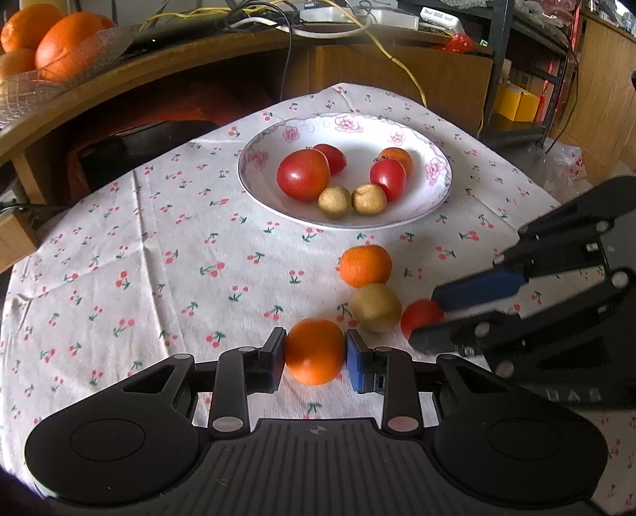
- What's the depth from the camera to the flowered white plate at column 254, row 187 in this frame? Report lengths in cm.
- Its depth is about 22.2cm.
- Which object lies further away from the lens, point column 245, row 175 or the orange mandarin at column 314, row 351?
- Point column 245, row 175, I'd say.
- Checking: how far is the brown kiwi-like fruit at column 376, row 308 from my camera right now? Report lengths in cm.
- Roughly 16.0cm from the viewpoint.
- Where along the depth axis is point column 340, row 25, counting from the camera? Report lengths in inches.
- About 12.0in.
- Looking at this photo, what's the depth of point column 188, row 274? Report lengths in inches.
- 8.0in or so.
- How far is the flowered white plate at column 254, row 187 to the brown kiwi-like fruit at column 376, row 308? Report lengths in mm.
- About 133mm apart.
